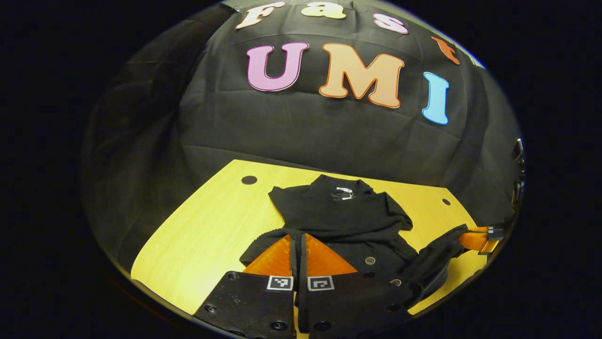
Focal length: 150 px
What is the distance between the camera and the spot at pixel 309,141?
59.6 centimeters, roughly.
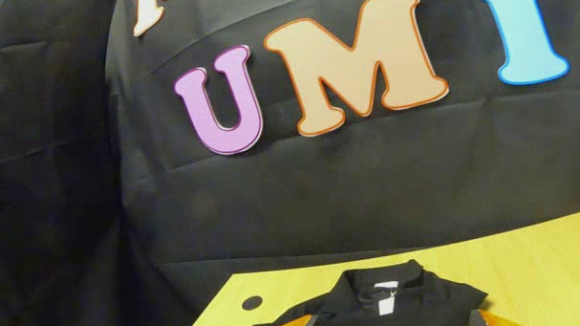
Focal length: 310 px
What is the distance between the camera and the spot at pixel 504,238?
53.1 centimeters, roughly.
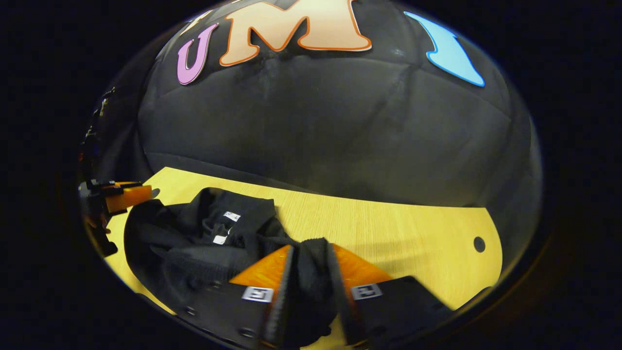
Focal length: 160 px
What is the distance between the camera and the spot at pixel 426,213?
26.7 centimeters, roughly.
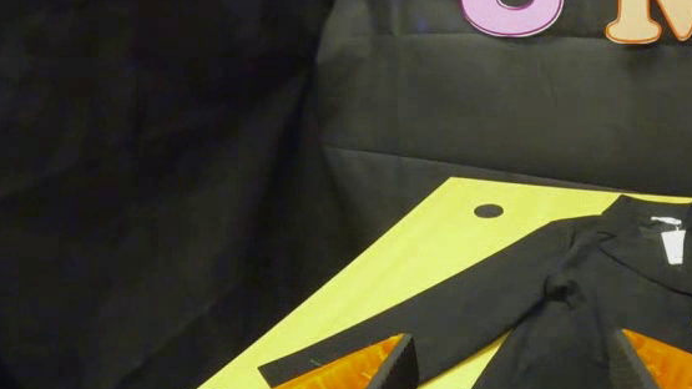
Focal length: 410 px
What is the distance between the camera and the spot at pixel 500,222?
59.0 centimeters, roughly.
